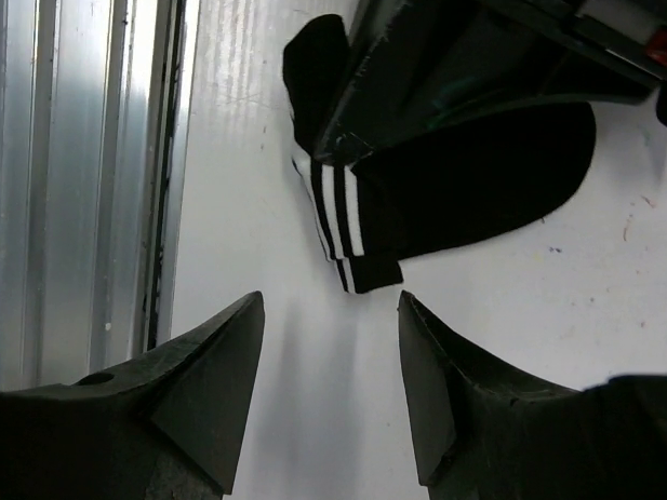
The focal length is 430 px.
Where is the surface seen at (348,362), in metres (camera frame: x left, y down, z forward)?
(-0.007, 0.055, 0.208)

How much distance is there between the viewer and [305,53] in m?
0.153

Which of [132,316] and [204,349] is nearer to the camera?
[204,349]

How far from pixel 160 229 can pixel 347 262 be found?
8.7cm

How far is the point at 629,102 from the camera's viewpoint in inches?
5.74

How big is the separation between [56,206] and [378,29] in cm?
15.7

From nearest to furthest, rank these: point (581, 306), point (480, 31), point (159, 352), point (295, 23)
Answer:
1. point (159, 352)
2. point (480, 31)
3. point (295, 23)
4. point (581, 306)

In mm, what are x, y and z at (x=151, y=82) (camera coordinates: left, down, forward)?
(79, -73, 186)

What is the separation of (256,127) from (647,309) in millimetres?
215

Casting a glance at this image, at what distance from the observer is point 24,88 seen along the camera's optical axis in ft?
0.600

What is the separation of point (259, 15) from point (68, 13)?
0.079 metres

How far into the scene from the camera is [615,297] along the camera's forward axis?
210 millimetres

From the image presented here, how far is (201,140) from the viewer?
0.192 meters

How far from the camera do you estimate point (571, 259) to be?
0.207 meters

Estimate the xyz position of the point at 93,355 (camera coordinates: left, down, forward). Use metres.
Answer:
(0.113, 0.050, 0.201)

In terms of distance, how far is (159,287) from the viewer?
20.0cm

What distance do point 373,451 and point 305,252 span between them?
0.356 feet

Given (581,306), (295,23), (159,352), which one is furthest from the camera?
(581,306)

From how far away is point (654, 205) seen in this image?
0.205m

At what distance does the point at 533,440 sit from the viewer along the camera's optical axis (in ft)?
0.157

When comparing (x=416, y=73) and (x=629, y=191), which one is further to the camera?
(x=629, y=191)

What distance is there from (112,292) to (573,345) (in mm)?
227

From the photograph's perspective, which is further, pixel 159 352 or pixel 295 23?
pixel 295 23
